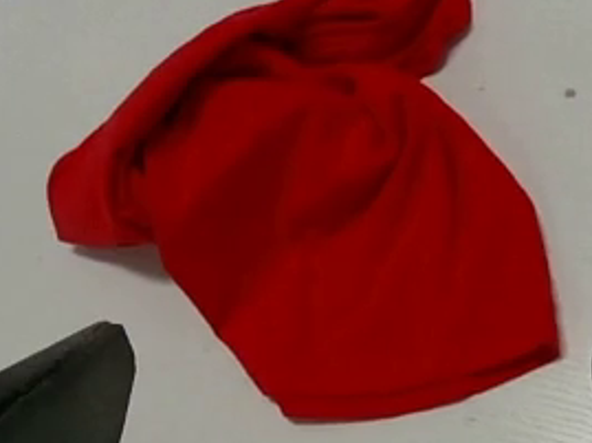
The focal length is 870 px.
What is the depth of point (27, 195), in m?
0.678
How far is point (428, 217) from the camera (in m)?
0.463
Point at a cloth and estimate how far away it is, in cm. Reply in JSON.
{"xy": [346, 234], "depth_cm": 48.8}
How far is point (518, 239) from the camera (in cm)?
43.3
